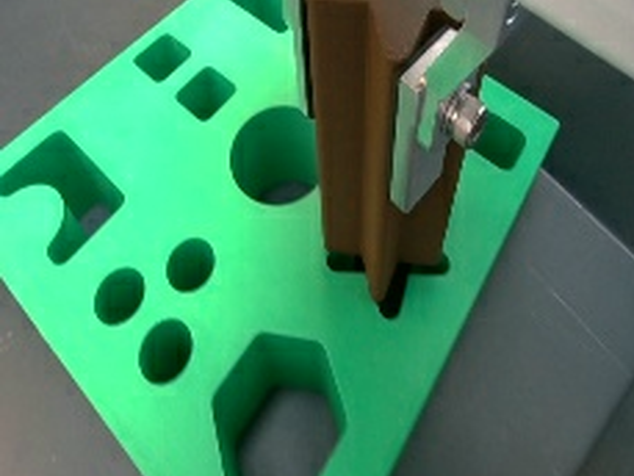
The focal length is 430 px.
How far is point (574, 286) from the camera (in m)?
0.253
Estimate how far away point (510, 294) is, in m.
0.250
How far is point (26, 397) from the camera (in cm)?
22.0
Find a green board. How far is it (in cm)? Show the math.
Pixel: (145, 239)
Endpoints: (29, 133), (436, 374)
Span in the image = √((436 − 29)² + (374 − 133)²) = 473 px
Real span ≈ 23.0 cm
Depth = focal length × real span / span in the image = 430 × 23.0 / 473 = 20.9 cm
